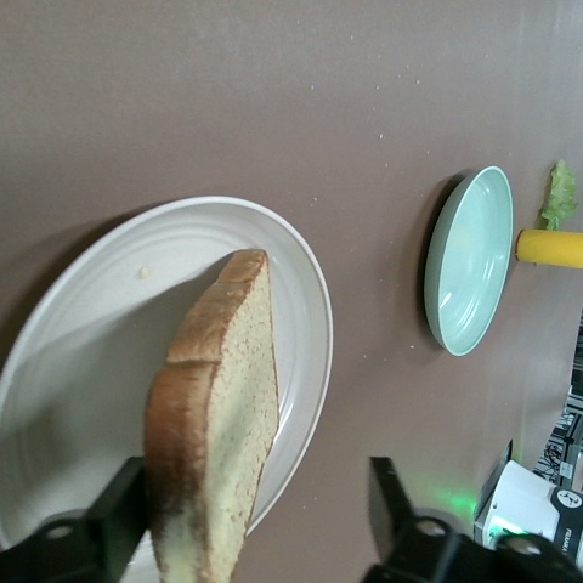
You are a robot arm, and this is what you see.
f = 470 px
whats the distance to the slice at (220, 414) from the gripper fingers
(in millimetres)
approx 29 mm
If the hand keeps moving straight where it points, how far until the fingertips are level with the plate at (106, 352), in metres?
About 0.049 m along the axis.
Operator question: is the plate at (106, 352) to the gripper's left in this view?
yes
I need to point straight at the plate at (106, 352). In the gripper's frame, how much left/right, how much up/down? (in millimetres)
The gripper should go 72 mm left and 33 mm up.
